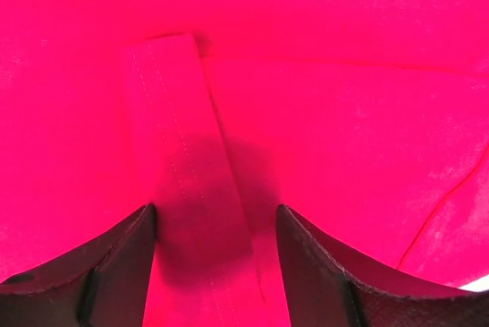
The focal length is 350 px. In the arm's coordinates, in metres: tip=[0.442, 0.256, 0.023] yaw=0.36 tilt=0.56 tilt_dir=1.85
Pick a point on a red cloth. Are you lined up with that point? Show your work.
Red cloth: at (327, 85)
Spot straight below the gripper: (214, 213)
Gap right in the image ~ 0.044 m
Gap up in the image ~ 0.053 m
Image right, in the arm's axes = (cos(yaw), sin(yaw)) = (cos(0.36), sin(0.36)) = (0.936, 0.352)
Image up, in the arm's axes = (-sin(yaw), cos(yaw)) = (-0.352, 0.936)
Move = gap right * image right + gap up * image up = 0.044 * (0.936, 0.352) + 0.053 * (-0.352, 0.936) = (0.023, 0.065) m
Goal = tip + move = (0.442, 0.256) + (0.023, 0.065) = (0.465, 0.321) m
Distance to move = sqrt(0.023**2 + 0.065**2) = 0.069 m
Lined up (within 0.02 m)? 0.069 >= 0.02, so no
